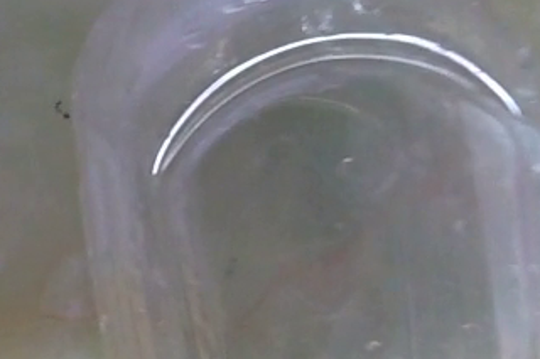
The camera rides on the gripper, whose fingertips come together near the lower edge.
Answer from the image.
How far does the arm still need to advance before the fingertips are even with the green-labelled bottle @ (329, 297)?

2.5 centimetres.

